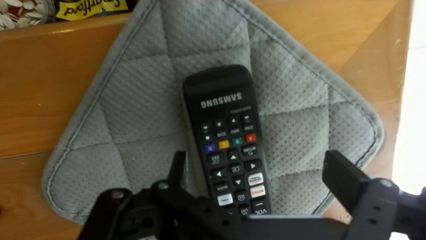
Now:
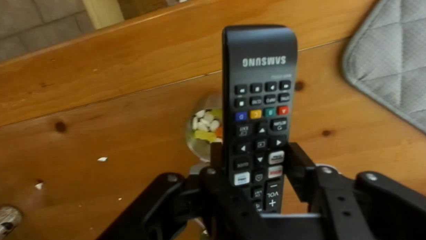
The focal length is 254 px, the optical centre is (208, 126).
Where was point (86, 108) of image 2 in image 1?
out of view
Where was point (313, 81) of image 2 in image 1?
[14, 204]
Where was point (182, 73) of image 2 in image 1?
out of view
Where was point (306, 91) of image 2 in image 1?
[7, 217]
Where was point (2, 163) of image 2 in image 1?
out of view
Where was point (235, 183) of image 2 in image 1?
moved
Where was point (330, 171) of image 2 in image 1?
on the gripper
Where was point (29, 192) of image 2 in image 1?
out of view
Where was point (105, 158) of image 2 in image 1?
out of view
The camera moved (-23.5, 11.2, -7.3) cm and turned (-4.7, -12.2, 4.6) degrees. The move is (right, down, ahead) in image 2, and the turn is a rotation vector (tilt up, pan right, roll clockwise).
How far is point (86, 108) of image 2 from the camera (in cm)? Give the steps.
Match in image 1: out of view, so can't triangulate
Depth by eye ≈ 36.0 cm
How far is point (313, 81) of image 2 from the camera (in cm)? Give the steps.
Match in image 1: (14, 204)
Lens distortion: small
Without the rotation = (14, 204) rotated by (4.7, 12.2, -4.6) degrees = (96, 185)
Disparity in x = 96 − 313 = -217 px
Pixels from centre = 96 − 208 = -112 px
Depth = (focal length × move right − pixels from centre × move ahead) / disparity = (254 × (-23.5) − (-112) × (-7.3)) / (-217) = (-5969 − 817.6) / (-217) = -6786.6 / (-217) = 31.3 cm
